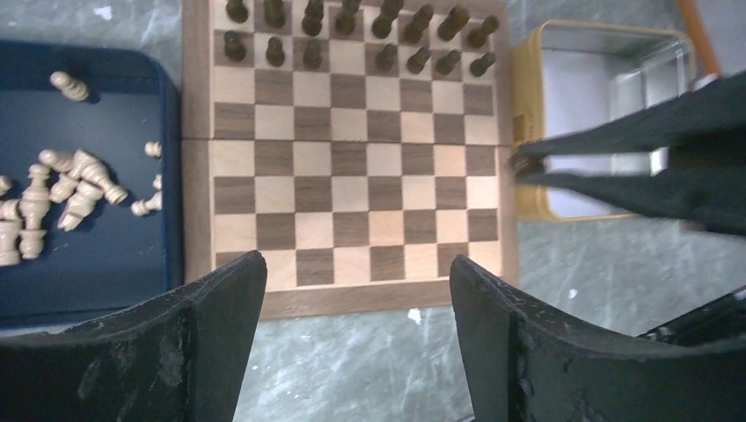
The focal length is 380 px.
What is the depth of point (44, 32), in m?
0.293
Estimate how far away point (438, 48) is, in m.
0.345
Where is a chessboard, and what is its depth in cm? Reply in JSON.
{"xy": [346, 157], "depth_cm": 32.0}
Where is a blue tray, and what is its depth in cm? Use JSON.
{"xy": [107, 264], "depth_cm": 29.5}
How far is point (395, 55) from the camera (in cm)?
31.3
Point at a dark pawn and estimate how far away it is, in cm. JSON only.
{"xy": [234, 46], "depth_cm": 28.4}
